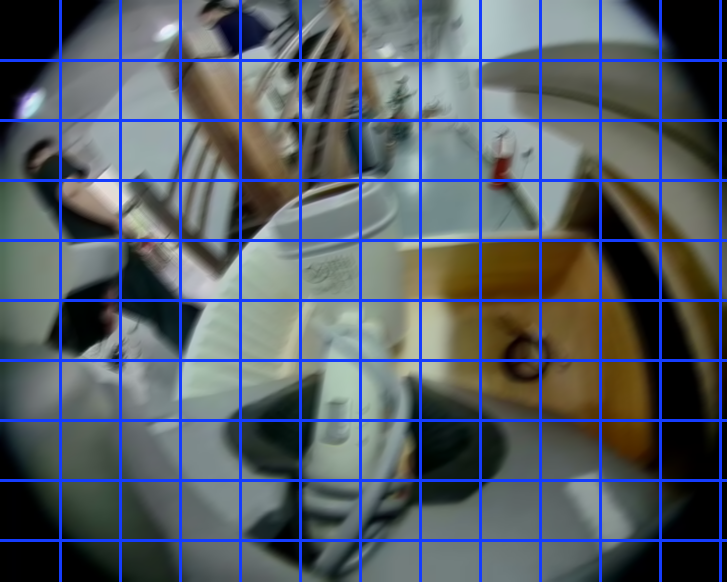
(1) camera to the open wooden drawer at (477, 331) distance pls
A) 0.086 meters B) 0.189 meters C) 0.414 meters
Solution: B
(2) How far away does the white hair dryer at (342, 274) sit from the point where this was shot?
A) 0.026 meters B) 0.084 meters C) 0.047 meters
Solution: B
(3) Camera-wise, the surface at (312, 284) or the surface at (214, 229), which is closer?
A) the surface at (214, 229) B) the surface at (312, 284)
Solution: B
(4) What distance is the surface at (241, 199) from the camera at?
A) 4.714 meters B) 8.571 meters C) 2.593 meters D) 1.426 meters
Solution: D
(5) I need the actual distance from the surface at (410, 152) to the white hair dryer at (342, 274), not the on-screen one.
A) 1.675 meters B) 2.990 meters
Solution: B
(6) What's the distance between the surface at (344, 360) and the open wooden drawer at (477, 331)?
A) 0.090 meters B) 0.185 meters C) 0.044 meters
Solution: B
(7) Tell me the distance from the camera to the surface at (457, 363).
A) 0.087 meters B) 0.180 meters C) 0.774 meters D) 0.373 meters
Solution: B
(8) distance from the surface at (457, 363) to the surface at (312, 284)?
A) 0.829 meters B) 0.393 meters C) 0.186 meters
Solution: C
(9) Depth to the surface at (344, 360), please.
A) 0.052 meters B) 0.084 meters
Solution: B
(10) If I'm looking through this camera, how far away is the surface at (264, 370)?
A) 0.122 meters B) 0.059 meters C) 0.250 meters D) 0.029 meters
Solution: A
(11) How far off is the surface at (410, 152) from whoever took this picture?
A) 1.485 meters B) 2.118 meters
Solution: B
